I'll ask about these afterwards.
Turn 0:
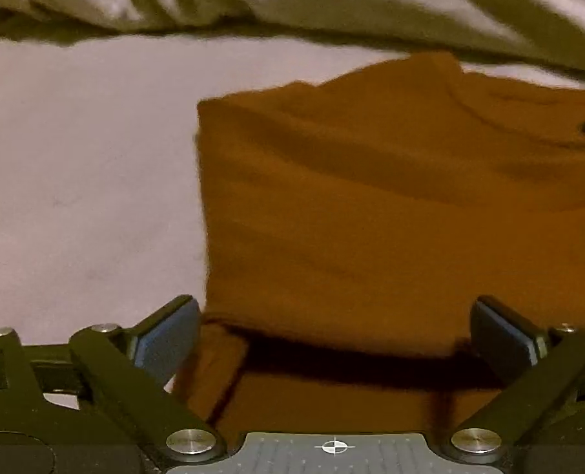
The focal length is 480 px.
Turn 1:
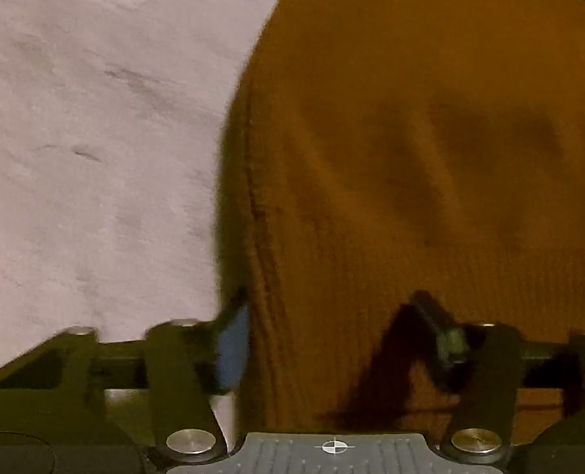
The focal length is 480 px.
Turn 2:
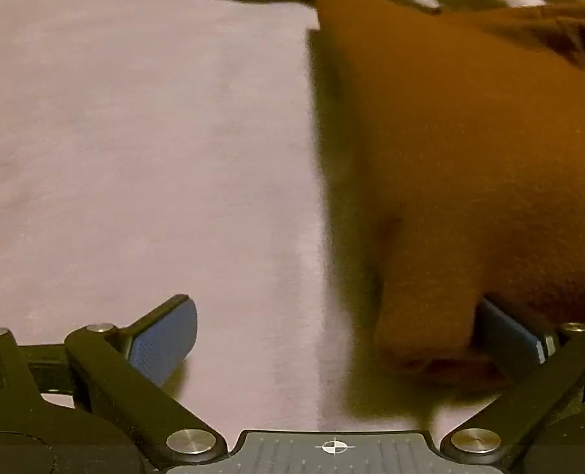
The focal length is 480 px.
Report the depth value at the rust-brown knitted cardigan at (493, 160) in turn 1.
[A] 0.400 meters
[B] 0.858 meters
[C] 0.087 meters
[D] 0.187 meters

[D]

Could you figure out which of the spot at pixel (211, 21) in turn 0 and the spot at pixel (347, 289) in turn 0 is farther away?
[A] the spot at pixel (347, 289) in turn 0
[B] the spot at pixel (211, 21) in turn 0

[B]

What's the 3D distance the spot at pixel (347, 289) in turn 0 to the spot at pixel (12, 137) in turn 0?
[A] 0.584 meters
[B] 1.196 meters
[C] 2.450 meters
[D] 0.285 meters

[D]

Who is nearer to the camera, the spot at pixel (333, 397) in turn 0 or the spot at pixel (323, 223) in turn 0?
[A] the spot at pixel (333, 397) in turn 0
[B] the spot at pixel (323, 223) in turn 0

[A]

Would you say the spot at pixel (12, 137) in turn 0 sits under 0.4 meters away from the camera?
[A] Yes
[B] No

[A]

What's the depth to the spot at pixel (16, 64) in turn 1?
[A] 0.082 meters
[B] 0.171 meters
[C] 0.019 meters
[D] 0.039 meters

[B]

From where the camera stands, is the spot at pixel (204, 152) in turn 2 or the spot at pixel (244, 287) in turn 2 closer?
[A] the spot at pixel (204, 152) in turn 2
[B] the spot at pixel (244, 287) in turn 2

[B]

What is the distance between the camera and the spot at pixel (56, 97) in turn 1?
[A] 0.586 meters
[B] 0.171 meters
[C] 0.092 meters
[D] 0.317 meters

[B]

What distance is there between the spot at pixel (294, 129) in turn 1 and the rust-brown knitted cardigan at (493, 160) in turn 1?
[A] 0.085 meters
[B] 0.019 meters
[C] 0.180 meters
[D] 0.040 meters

[A]

